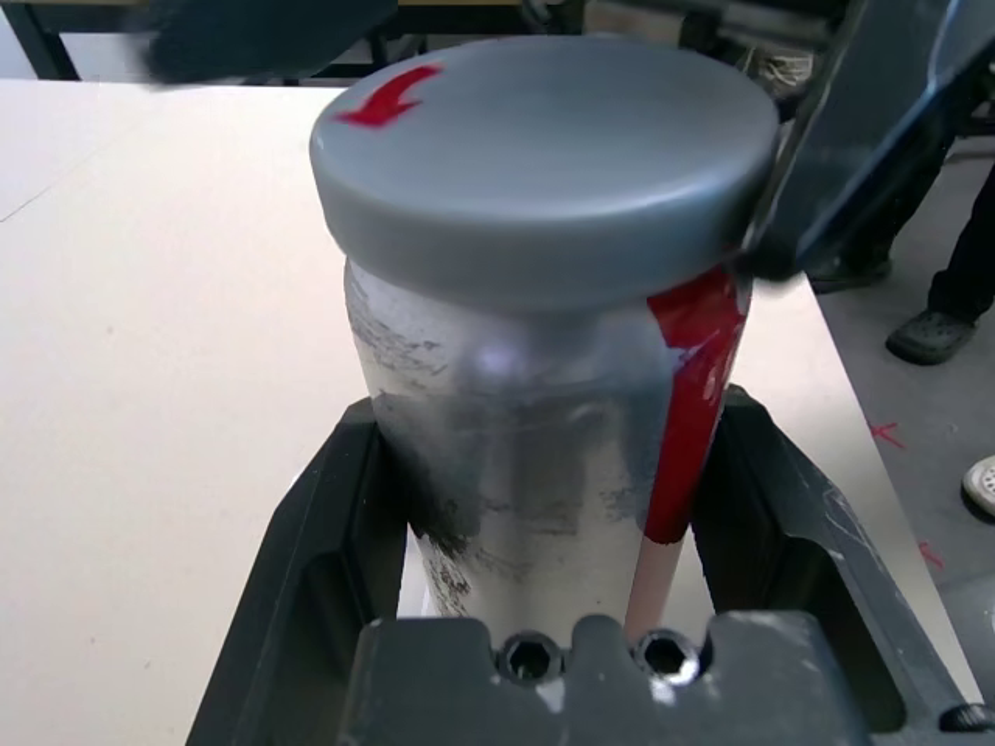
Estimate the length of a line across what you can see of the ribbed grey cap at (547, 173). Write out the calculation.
Real size ≈ 5.4 cm
Edges: (314, 173), (765, 173)
Apparent size = 765 - 314 = 451 px
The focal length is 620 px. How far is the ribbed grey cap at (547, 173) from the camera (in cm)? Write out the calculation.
Distance = focal length * real size / apparent size = 620 * 5.4 / 451 = 7.4 cm
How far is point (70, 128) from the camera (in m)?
0.554
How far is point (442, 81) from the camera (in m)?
0.092
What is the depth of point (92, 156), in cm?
51.7
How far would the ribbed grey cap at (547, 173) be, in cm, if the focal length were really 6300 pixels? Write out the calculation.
Distance = focal length * real size / apparent size = 6300 * 5.4 / 451 = 75.4 cm
